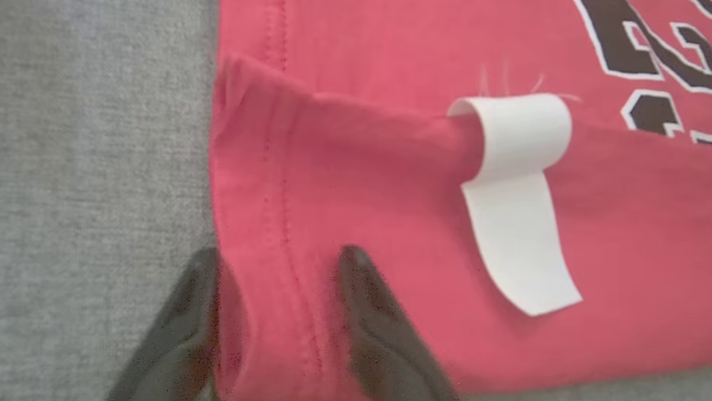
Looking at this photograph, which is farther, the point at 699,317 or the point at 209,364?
the point at 699,317

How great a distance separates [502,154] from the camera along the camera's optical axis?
11.2 cm

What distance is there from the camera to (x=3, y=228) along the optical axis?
7.9cm

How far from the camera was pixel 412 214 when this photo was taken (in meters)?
0.118

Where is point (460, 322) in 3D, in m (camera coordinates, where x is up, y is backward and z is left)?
(-0.029, -0.111, -0.025)

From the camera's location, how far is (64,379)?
0.075 meters

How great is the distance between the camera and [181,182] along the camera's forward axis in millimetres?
98

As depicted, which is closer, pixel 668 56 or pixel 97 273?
pixel 97 273

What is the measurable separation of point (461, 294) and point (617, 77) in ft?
0.371

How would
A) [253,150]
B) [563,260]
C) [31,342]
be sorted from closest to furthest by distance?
[31,342] → [253,150] → [563,260]

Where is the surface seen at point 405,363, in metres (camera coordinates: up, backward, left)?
(-0.028, -0.077, -0.008)

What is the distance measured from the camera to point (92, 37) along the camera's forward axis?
10.4cm

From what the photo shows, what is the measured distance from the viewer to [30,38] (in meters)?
0.097

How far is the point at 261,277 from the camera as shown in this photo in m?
0.093

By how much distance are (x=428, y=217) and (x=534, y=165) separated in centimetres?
2.9

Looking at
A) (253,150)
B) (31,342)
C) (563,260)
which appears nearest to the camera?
(31,342)

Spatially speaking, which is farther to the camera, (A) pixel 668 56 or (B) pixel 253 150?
(A) pixel 668 56

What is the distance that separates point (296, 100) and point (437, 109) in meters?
0.051

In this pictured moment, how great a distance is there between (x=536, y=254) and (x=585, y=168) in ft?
0.105

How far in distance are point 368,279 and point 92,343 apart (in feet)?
0.188

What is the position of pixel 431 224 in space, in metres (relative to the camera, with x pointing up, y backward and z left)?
(-0.006, -0.120, -0.019)

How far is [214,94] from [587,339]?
11.1cm

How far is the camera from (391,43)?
5.59 inches
